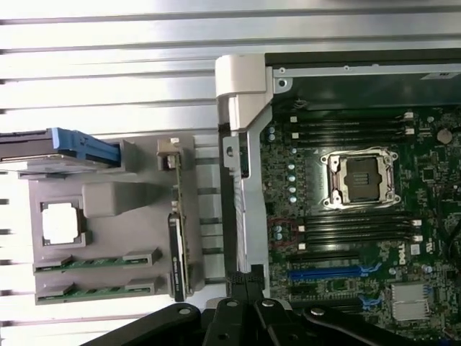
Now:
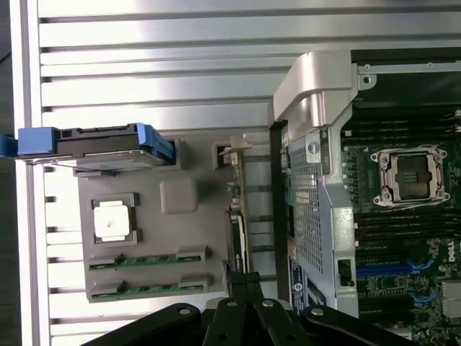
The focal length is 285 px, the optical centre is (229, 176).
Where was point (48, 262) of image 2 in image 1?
[0, 264]
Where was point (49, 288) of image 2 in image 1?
[1, 290]
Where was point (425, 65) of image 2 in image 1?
[342, 68]
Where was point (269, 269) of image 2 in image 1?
[220, 271]
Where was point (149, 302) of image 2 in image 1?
[98, 304]
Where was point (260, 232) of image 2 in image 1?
[211, 234]
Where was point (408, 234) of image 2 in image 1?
[358, 237]
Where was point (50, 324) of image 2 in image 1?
[1, 326]
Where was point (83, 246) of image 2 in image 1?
[33, 249]
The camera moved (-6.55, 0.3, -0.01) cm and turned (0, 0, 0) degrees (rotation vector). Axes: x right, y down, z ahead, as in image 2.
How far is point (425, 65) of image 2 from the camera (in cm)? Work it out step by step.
Same point in image 1: (342, 68)
Lens distortion: small
With the camera's turn undone = (342, 68) rotated by (0, 0, 0) degrees = (342, 68)
Disparity in x = 342 − 425 = -83 px
Pixels from centre = 342 − 229 = 113 px
Depth = (focal length × move right − pixels from centre × move ahead) ÷ disparity = (285 × (-6.55) − 113 × (-0.01)) ÷ (-83) = (-1866.75 − (-1.13)) ÷ (-83) = -1865.62 ÷ (-83) = 22.5 cm
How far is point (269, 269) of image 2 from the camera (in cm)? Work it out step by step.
Same point in image 1: (220, 271)
Lens distortion: small
With the camera's turn undone = (220, 271) rotated by (0, 0, 0) degrees = (220, 271)
Disparity in x = 220 − 269 = -49 px
Pixels from centre = 220 − 229 = -9 px
Depth = (focal length × move right − pixels from centre × move ahead) ÷ disparity = (285 × (-6.55) − (-9) × (-0.01)) ÷ (-49) = (-1866.75 − 0.09) ÷ (-49) = -1866.84 ÷ (-49) = 38.1 cm
